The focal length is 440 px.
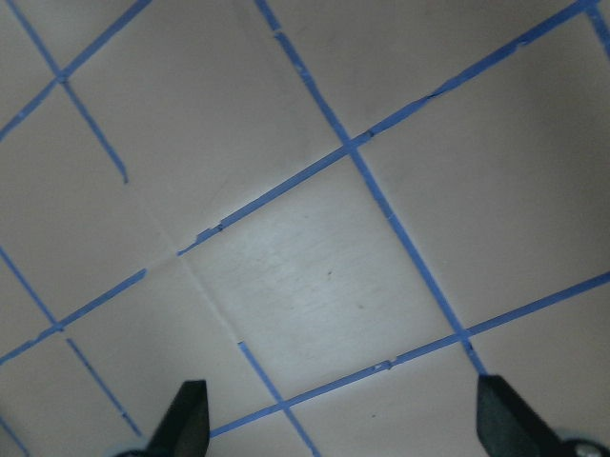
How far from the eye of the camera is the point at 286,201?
1.608 feet

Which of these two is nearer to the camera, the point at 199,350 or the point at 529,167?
the point at 529,167

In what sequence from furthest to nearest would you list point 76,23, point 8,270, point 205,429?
point 8,270 > point 76,23 > point 205,429

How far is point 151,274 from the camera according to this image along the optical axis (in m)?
0.562

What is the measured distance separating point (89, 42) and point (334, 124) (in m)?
0.282

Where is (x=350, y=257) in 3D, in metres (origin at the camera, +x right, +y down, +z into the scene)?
(0.049, 0.031, 0.495)

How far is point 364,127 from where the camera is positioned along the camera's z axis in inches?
17.58

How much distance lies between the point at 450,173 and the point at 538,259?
0.415ft

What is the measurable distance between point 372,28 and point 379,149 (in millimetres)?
115

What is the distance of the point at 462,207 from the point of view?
0.450 meters

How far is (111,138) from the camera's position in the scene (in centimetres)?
51.2

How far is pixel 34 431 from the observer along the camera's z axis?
2.337ft

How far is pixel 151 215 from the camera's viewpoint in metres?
0.535

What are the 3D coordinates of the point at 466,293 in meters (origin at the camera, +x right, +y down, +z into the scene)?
(0.173, 0.069, 0.478)

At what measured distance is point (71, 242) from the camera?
57.4 centimetres

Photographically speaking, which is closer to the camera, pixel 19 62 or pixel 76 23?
pixel 76 23

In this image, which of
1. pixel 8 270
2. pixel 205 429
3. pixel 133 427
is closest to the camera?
pixel 205 429

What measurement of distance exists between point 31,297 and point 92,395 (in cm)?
16.9

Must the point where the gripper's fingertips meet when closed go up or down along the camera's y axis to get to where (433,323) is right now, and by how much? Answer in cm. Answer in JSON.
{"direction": "down", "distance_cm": 4.7}

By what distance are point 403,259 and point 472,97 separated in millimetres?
177

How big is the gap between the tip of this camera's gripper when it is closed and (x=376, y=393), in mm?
416

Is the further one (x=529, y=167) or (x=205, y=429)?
(x=529, y=167)

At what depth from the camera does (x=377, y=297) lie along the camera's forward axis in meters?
0.503

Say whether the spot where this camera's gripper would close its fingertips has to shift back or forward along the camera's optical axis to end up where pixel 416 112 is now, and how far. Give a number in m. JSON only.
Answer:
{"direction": "forward", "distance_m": 0.271}

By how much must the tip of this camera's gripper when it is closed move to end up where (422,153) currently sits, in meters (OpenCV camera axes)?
(0.104, -0.134, 0.282)

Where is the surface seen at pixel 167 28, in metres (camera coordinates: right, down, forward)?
(-0.143, -0.209, 0.456)

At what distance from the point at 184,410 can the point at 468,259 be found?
39.9 cm
